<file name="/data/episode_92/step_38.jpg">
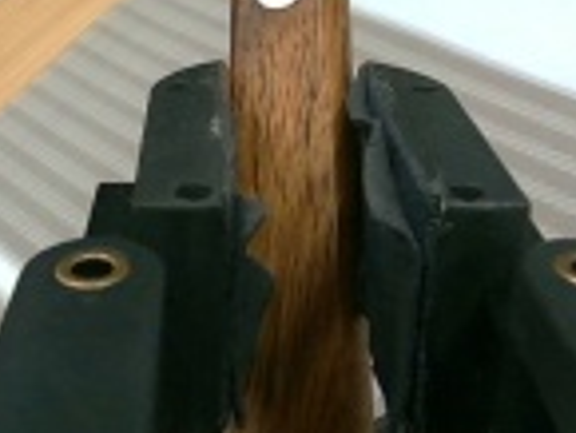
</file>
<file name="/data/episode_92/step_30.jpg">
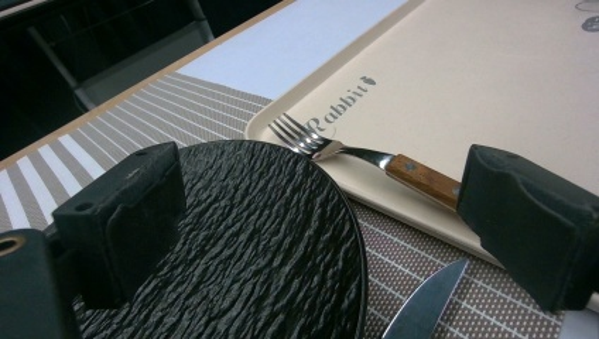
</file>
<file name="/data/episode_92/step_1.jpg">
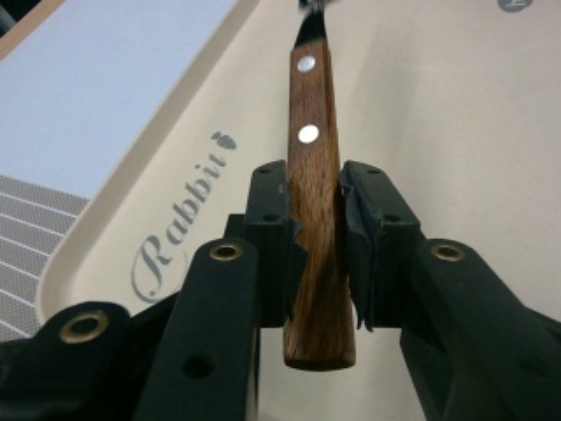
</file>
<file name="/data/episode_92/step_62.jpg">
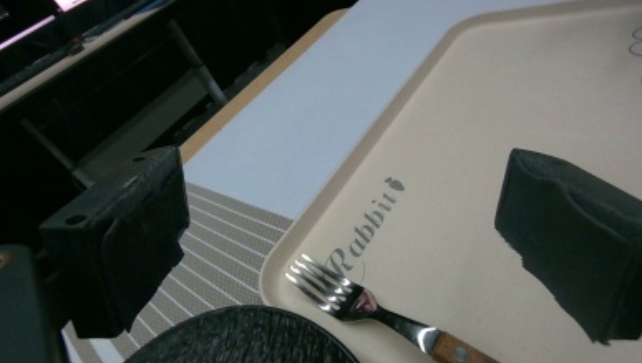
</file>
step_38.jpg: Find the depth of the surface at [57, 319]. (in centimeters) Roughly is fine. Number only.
7
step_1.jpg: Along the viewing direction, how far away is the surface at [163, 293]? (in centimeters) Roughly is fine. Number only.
17
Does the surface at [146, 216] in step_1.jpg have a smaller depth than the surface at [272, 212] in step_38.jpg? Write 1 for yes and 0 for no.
0
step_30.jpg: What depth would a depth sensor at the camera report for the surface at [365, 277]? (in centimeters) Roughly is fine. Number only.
12
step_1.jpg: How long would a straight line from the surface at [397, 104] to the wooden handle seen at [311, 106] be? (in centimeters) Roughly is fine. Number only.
8
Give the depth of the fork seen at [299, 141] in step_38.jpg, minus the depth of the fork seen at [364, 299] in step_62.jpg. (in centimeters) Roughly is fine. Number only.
-9
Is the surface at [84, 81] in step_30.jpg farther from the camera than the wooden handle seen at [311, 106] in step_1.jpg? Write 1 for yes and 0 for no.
1
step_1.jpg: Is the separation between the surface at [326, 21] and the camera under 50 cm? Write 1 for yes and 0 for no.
1
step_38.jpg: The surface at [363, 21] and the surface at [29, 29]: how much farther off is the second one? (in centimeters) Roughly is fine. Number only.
7
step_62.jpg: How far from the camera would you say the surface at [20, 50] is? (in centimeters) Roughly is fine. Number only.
132
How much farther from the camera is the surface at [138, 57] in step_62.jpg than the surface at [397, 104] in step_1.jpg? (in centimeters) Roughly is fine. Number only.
149
